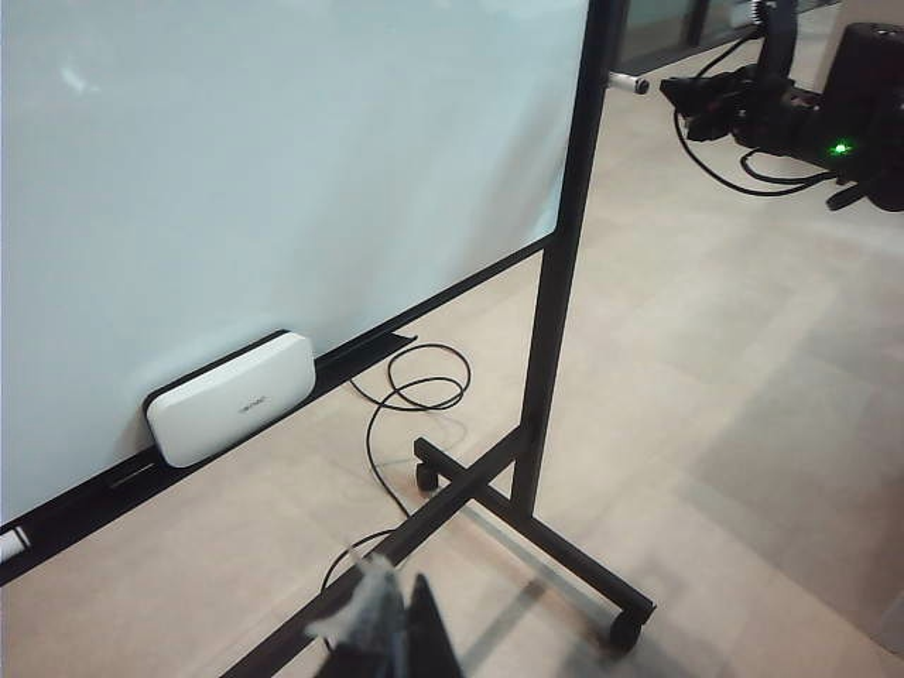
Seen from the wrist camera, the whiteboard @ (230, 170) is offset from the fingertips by 0.149 m to the left.
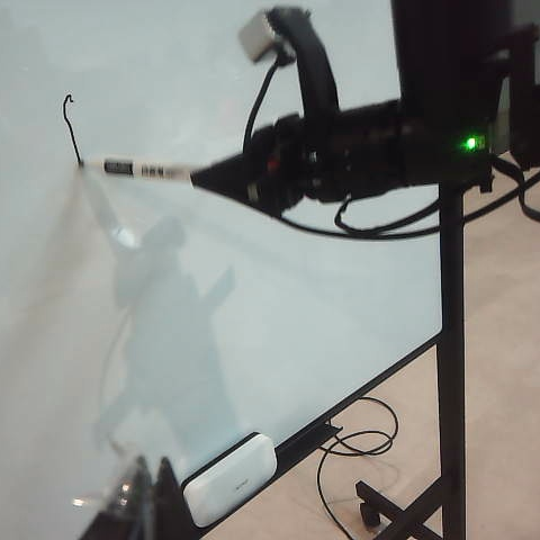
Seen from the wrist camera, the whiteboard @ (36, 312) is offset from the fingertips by 0.144 m to the left.
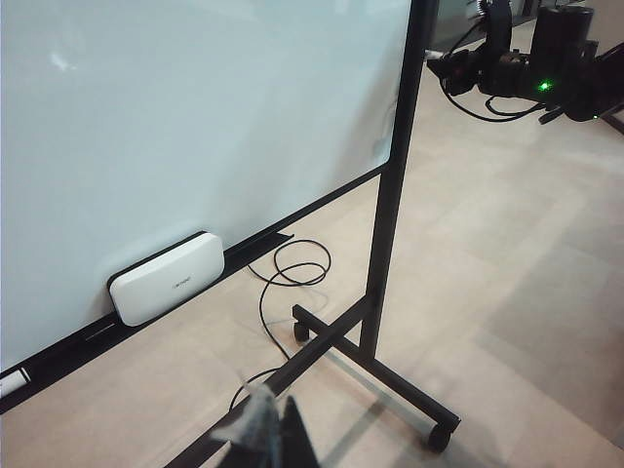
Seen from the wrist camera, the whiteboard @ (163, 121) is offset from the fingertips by 0.146 m to the left.
